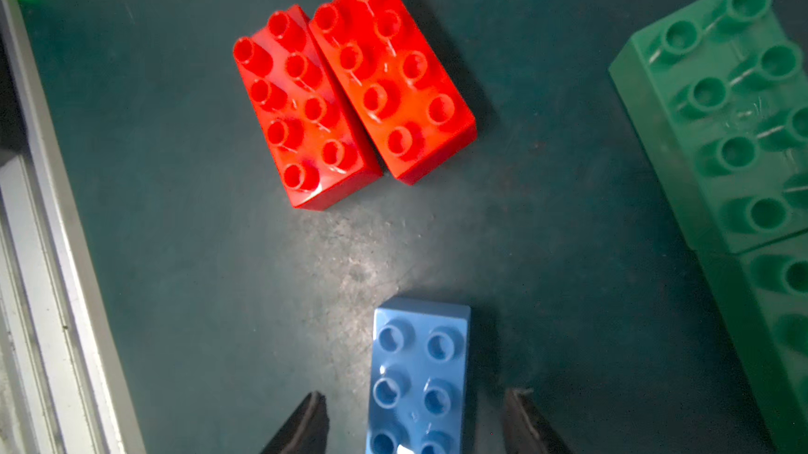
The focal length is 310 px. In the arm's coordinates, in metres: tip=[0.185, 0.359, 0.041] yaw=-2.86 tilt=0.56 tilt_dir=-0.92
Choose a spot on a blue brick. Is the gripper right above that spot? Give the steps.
Blue brick: pixel (416, 346)
Going straight down, the gripper lands at: (407, 405)
Gap right in the image ~ 0.003 m
Gap up in the image ~ 0.018 m
Image right, in the arm's axes = (cos(yaw), sin(yaw)) = (cos(-2.86), sin(-2.86)) = (-0.961, -0.278)
Image up, in the arm's axes = (-sin(yaw), cos(yaw)) = (0.278, -0.961)
Move = gap right * image right + gap up * image up = 0.003 * (-0.961, -0.278) + 0.018 * (0.278, -0.961) = (0.002, -0.018) m
New position = tip + move = (0.185, 0.359) + (0.002, -0.018) = (0.187, 0.341) m
Distance to move = sqrt(0.002**2 + (-0.018)**2) = 0.018 m
Lined up (within 0.02 m)? 0.018 < 0.02, so yes
